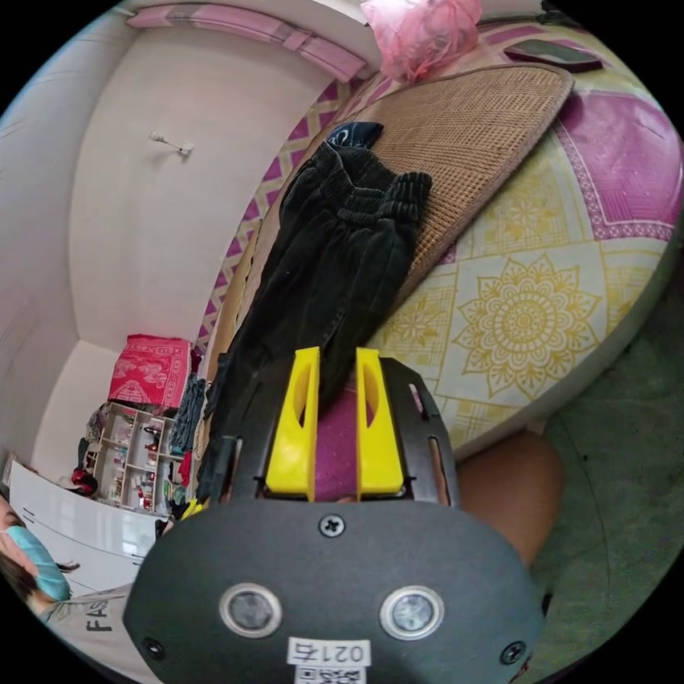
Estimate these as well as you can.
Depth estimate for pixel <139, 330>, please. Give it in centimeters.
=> 292.0 cm.
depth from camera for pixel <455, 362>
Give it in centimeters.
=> 17.9 cm.
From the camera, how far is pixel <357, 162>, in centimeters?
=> 40.8 cm.
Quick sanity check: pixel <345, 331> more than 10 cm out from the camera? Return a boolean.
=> True
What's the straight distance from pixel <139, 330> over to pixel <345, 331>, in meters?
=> 4.323 m.
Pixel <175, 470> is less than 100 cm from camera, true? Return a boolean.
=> False
